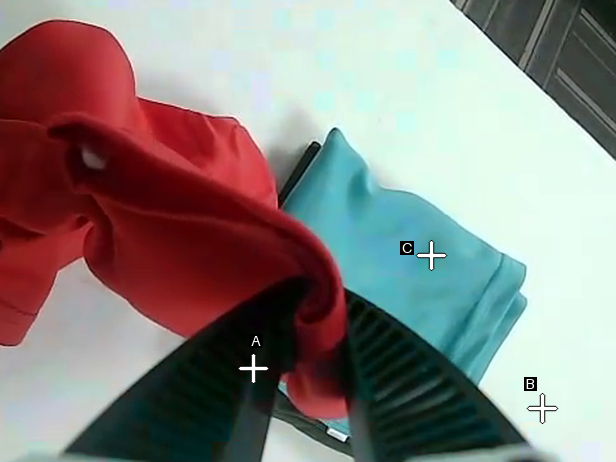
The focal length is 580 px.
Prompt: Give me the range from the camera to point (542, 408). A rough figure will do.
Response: 43cm

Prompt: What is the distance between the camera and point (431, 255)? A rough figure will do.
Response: 36cm

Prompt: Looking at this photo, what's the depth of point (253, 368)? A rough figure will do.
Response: 11cm

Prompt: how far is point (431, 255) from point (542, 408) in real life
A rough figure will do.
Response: 17cm

